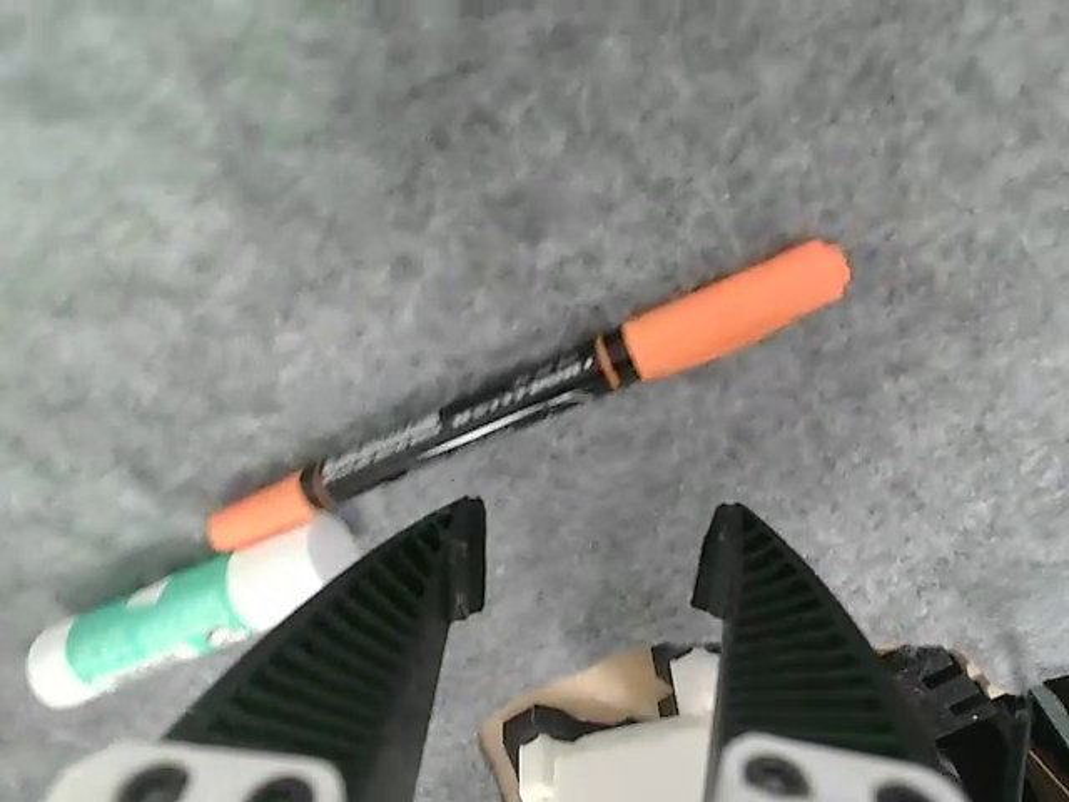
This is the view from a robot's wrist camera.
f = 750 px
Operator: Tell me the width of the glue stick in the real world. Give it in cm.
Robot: 1.8
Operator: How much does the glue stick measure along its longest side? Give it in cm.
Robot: 8.4
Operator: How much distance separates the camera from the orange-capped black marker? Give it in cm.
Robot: 14.8
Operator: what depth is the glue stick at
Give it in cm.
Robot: 16.4
